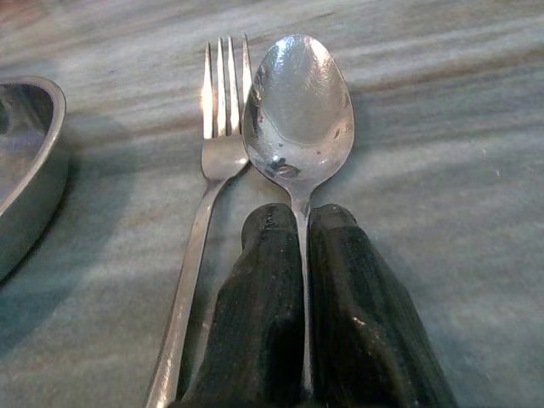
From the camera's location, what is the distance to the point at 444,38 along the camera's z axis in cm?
14.5

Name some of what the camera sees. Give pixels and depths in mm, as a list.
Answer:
- spoon (297, 106): 130 mm

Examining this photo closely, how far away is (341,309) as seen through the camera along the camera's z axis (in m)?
0.063

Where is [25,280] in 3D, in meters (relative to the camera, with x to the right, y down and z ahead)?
(-0.082, 0.027, 0.115)

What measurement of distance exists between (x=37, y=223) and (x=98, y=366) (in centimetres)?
5.8

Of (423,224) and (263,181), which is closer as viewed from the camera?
(423,224)

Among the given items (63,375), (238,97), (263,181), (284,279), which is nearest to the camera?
(284,279)

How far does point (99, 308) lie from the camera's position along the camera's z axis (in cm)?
10.2

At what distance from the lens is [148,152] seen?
0.143m

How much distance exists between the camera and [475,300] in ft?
0.263

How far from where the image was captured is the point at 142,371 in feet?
0.287

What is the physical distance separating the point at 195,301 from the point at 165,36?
0.181 m

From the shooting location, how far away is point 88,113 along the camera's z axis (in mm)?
174

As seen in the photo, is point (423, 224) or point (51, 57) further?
point (51, 57)

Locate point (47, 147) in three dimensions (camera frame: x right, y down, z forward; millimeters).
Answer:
(-76, -17, 117)

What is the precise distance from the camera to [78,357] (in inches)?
3.70

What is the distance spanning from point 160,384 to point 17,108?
0.138m

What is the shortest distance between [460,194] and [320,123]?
0.175 ft
